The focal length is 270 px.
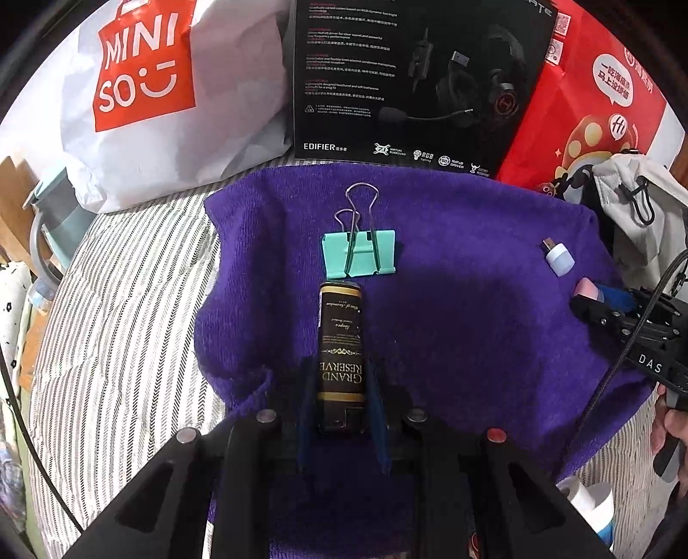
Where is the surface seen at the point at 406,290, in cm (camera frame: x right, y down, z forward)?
(3.9, -0.5, 15.3)

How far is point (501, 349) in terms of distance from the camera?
13.7 cm

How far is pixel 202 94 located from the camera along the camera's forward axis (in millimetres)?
112

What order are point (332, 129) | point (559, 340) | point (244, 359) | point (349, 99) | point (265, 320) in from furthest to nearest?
point (332, 129) → point (349, 99) → point (559, 340) → point (265, 320) → point (244, 359)

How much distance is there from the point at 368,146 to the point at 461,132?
0.292 ft

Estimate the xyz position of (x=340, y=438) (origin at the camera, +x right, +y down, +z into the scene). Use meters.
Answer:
(0.000, 0.064, 0.109)

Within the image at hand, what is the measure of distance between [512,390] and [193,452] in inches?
6.23

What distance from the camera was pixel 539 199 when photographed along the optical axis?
18.0 centimetres

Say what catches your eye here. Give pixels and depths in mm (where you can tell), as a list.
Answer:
- pale blue USB light (560, 258): 163 mm
- teal binder clip (359, 255): 148 mm
- tape roll (594, 503)
- black Edifier headset box (409, 78): 149 mm
- white Miniso bag (172, 108): 108 mm
- purple towel (473, 336): 141 mm

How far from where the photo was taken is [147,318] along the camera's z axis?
5.43 inches

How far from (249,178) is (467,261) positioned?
0.514 ft

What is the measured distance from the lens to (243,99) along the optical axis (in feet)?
0.463

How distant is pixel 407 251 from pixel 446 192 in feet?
0.198

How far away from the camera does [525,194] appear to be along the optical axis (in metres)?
0.178

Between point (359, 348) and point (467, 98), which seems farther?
point (467, 98)

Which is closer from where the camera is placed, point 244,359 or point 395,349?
point 244,359

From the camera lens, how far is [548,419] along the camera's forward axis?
0.375 feet

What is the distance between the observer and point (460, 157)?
0.691 ft
